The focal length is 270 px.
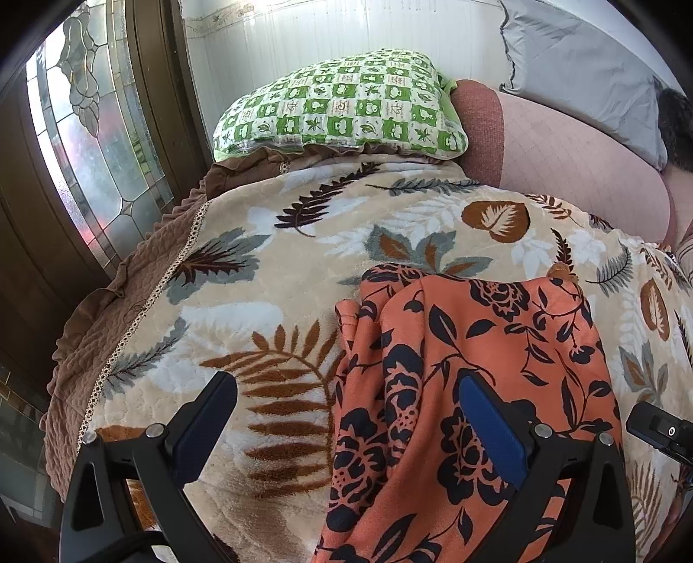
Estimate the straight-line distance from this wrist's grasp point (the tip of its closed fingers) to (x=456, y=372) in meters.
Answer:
0.07

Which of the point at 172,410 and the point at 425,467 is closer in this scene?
the point at 425,467

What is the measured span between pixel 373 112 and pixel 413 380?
43.0cm

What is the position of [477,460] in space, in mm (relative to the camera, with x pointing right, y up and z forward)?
(71, -88, 111)

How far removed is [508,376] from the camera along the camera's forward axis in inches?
5.40

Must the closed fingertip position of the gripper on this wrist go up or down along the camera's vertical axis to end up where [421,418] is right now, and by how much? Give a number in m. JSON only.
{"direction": "down", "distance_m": 0.024}

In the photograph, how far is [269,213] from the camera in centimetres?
36.3

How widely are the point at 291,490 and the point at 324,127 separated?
0.50 m

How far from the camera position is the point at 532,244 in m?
0.31

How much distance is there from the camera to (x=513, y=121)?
375 mm

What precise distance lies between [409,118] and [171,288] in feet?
1.44

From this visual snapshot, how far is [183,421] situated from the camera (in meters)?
0.07

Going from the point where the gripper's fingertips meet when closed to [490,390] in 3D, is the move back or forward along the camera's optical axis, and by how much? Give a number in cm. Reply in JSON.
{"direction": "back", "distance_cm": 4.1}

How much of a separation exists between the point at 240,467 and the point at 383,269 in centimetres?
19.5

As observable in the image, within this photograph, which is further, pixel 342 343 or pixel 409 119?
pixel 409 119

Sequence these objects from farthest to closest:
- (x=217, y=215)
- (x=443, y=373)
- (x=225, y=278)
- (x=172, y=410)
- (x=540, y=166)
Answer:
(x=540, y=166)
(x=217, y=215)
(x=225, y=278)
(x=172, y=410)
(x=443, y=373)

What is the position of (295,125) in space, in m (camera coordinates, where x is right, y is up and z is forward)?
(-0.090, 0.309, 0.398)

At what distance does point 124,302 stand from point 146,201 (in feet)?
1.89

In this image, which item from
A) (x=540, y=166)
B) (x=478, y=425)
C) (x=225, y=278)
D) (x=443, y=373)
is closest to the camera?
(x=478, y=425)

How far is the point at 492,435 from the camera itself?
74 millimetres

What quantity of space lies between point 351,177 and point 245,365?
1.072ft

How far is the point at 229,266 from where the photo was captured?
0.984 ft

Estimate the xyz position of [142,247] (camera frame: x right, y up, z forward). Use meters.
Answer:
(-0.312, 0.077, 0.315)

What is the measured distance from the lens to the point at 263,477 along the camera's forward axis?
14.7 cm

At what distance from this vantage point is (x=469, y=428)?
0.12m

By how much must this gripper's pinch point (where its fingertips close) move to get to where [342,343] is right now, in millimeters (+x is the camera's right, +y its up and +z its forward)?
(-3, -4, 91)

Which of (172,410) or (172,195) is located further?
(172,195)
